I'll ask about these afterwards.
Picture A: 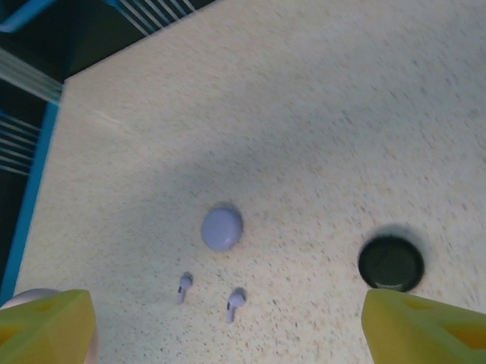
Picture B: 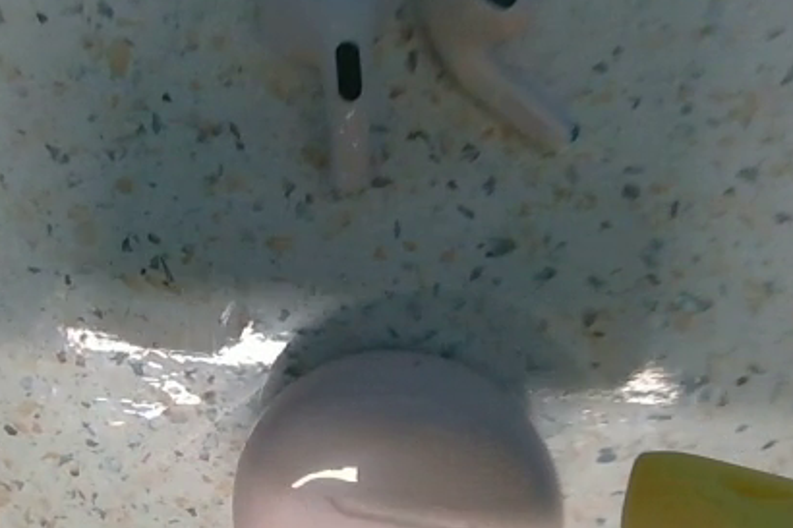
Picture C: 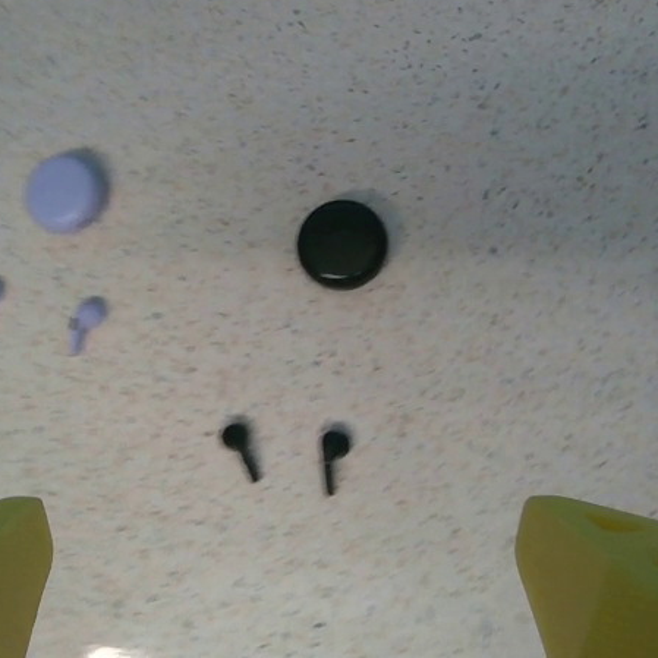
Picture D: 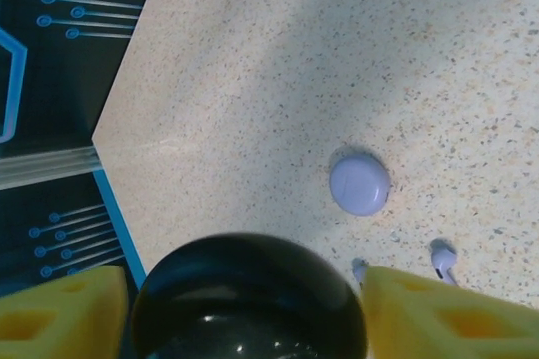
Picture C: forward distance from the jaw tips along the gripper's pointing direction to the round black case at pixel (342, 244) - 0.218 m.
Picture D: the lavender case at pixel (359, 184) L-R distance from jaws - Right by 0.092 m.
